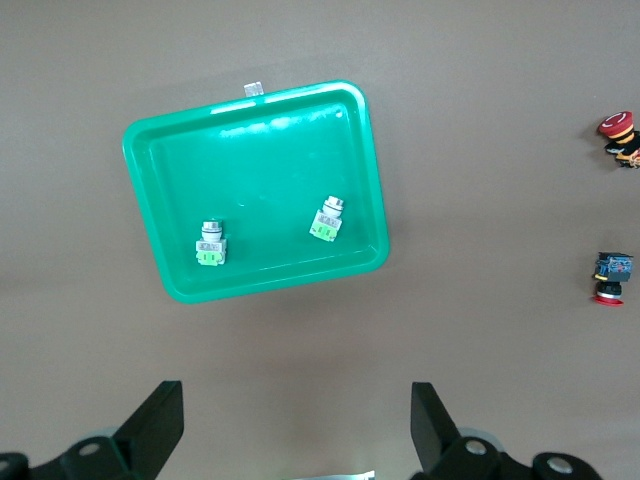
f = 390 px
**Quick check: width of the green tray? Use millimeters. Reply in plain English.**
Width-wise, the green tray comes in at 330 millimetres.

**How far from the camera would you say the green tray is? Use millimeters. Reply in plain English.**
The camera sees the green tray at a depth of 549 millimetres.

